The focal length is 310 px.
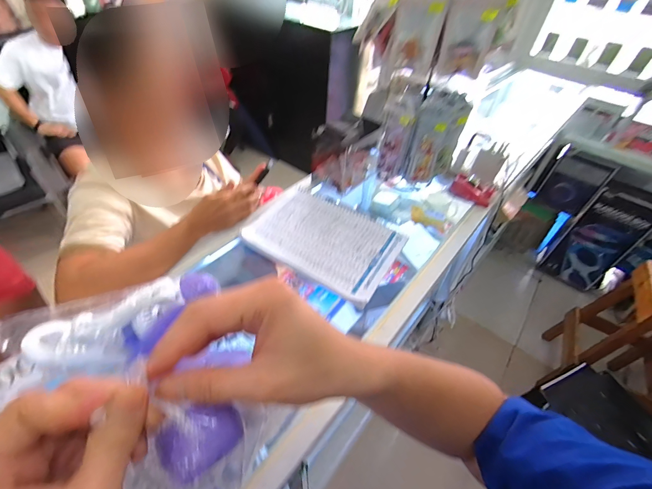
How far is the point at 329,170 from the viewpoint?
0.790 metres

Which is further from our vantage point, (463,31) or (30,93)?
(30,93)

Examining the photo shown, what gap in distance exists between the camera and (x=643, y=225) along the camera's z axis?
1.630 metres

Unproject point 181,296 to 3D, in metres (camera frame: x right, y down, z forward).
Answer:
(-0.192, 0.069, 0.416)

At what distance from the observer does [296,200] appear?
2.401ft

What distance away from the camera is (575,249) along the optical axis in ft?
6.009

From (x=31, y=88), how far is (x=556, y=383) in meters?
3.021

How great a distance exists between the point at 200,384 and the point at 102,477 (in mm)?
55

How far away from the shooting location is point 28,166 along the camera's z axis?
5.760ft

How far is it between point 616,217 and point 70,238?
2.296m

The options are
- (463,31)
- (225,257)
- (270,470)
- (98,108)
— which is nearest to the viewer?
(270,470)

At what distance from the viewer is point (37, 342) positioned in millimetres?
390

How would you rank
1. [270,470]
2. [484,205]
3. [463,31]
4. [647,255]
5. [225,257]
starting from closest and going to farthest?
[270,470] → [463,31] → [484,205] → [225,257] → [647,255]

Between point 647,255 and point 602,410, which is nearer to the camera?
point 602,410

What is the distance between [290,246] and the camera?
0.625 meters

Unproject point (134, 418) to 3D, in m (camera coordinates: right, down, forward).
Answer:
(-0.097, 0.088, 0.158)

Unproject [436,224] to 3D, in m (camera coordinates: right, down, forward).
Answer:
(0.338, -0.062, 0.955)

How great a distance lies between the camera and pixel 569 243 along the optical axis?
1851mm

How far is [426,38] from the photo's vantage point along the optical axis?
0.535 metres

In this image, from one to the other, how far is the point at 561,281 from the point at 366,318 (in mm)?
1739

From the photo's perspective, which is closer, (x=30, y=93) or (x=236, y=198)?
(x=236, y=198)

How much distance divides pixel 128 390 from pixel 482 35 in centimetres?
64.5

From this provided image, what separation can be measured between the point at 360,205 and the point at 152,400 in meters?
0.971
